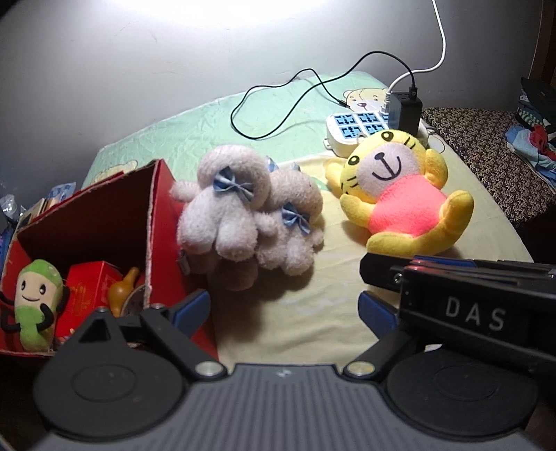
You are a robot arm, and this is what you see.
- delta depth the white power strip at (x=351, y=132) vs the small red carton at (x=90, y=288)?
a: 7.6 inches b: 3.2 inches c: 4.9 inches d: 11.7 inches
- c
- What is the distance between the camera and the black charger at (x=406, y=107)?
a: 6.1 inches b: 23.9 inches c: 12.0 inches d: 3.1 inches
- c
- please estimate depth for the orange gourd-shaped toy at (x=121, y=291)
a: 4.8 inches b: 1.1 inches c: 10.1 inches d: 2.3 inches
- c
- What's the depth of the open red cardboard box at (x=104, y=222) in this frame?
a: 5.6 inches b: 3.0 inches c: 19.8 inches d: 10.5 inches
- d
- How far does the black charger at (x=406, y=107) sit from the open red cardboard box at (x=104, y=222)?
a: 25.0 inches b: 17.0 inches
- b
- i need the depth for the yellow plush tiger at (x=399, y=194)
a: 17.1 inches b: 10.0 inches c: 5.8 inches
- b
